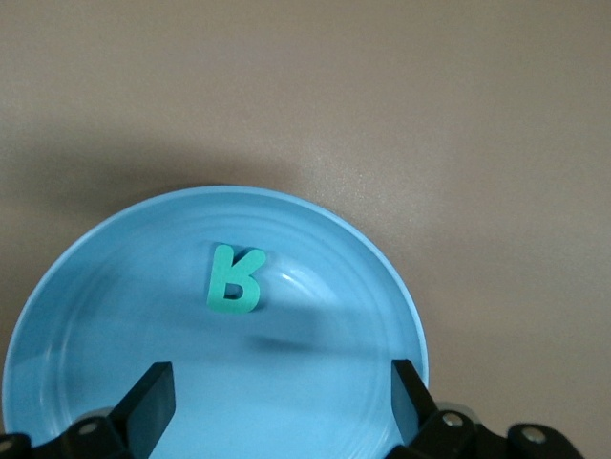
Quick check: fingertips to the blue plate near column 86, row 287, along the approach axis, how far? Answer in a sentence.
The approach depth from the fingertips to the blue plate near column 86, row 287 is about 13 millimeters.
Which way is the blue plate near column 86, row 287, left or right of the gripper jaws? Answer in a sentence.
Relative to the gripper, the blue plate near column 86, row 287 is on the left.
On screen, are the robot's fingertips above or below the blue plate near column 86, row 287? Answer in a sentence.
The robot's fingertips appear below the blue plate near column 86, row 287 in the image.
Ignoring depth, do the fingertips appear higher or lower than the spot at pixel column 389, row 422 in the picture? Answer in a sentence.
The fingertips are higher in the picture.
